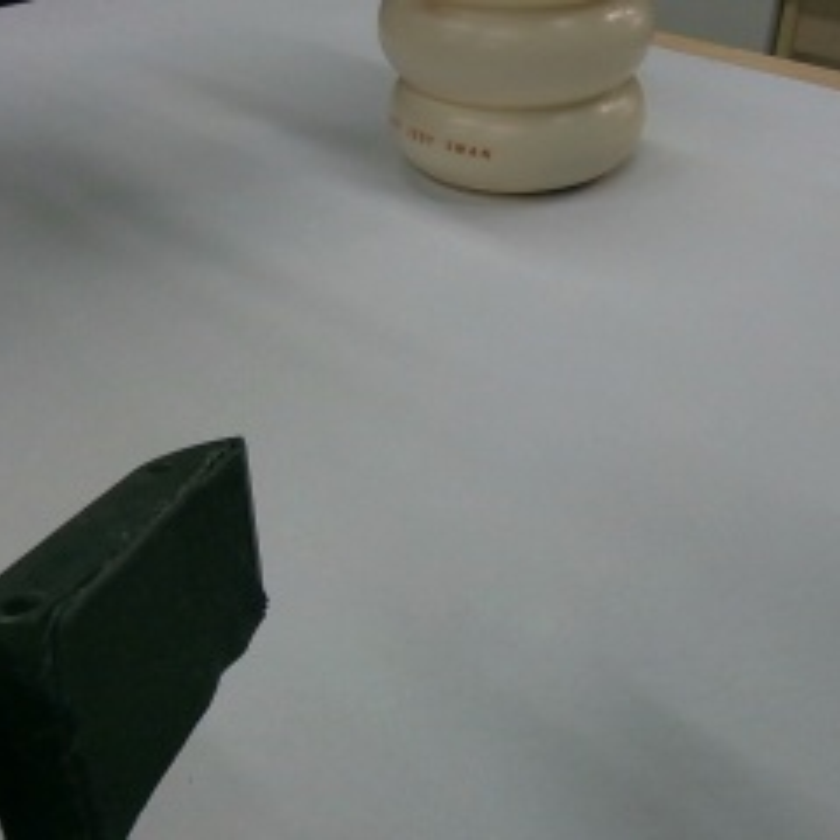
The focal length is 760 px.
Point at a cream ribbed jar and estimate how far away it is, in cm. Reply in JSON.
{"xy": [519, 99], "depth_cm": 26.2}
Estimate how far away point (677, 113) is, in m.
0.357
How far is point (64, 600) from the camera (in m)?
0.061
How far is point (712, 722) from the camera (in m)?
0.139
